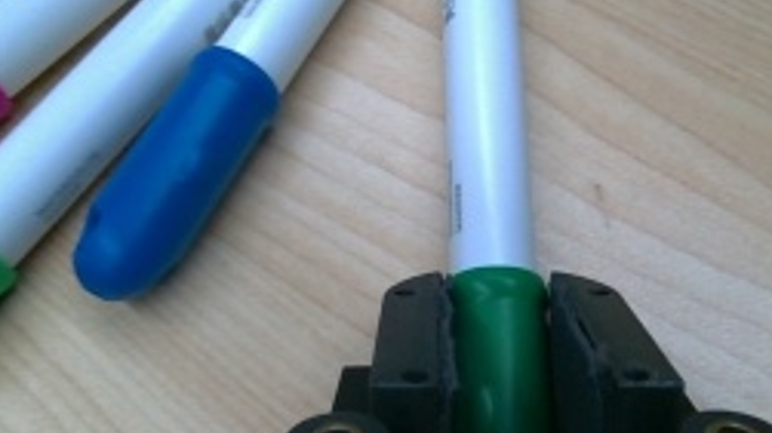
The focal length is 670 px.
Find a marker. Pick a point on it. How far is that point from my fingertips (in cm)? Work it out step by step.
Where the fingertips would meet: pixel (494, 321), depth ≈ 11.2 cm
Marker: pixel (158, 198), depth ≈ 10.9 cm
Ahead = object depth - fingertip depth = 10.9 - 11.2 = -0.3 cm
Right of the fingertips ≈ -5.5 cm
Down from the fingertips ≈ -2.0 cm
Straight-line distance = √(ahead² + right² + down²) = √((-0.3)² + (-5.5)² + (-2.0)²) = 5.9 cm
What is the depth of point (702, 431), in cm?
6.7
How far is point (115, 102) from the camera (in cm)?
11.8
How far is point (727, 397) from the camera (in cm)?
11.3
